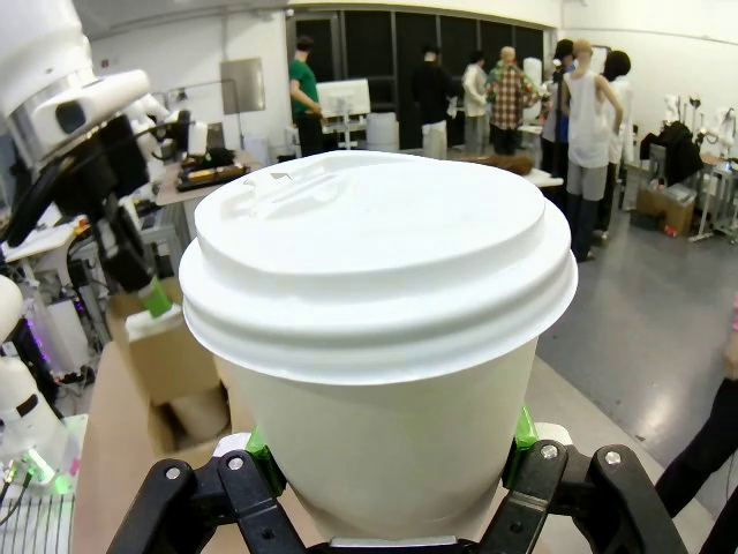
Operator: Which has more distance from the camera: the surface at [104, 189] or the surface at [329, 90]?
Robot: The surface at [329, 90].
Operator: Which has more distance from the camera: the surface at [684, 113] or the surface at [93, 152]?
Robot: The surface at [684, 113].
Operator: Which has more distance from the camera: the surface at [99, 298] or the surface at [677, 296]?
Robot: The surface at [677, 296].
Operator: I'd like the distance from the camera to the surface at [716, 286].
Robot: 8.3 ft.
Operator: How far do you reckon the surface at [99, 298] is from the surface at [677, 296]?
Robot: 12.3 ft.
